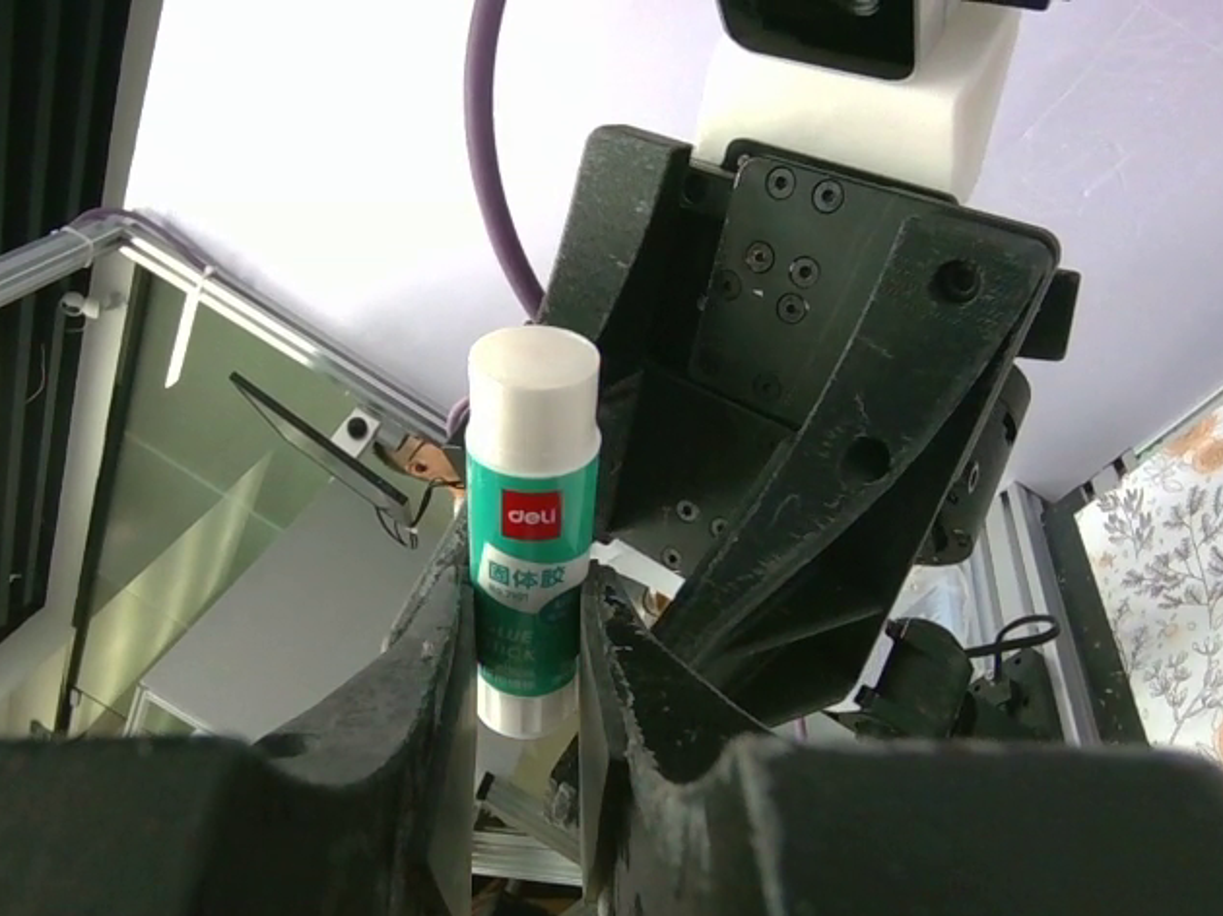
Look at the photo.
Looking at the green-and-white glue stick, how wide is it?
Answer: about 0.7 inches
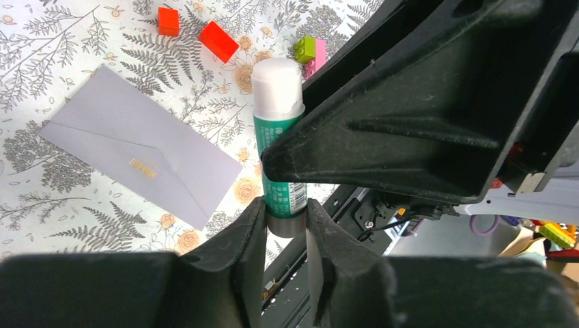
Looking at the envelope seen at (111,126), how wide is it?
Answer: about 4.3 inches
